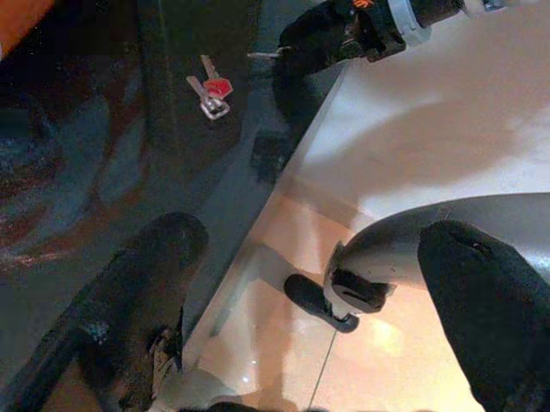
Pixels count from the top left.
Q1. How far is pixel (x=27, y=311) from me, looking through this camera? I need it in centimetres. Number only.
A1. 18.9

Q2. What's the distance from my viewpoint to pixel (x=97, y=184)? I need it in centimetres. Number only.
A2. 22.3

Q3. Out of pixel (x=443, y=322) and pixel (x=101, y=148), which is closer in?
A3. pixel (x=443, y=322)

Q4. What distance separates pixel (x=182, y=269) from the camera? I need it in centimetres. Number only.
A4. 8.6

